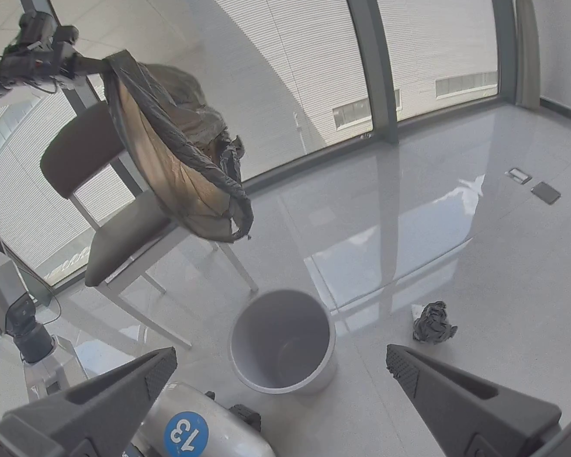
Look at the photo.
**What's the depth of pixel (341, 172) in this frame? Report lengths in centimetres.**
Maybe 115.9cm.

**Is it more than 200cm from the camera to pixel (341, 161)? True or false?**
False

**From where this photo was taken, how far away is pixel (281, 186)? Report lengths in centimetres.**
About 123.9cm from the camera.

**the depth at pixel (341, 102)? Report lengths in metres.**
Pixel (341, 102) sits about 1.184m away.

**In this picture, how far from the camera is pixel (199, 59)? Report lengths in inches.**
Pixel (199, 59) sits about 34.7in away.

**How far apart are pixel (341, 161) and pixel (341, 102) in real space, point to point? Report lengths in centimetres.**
approx 34.9cm

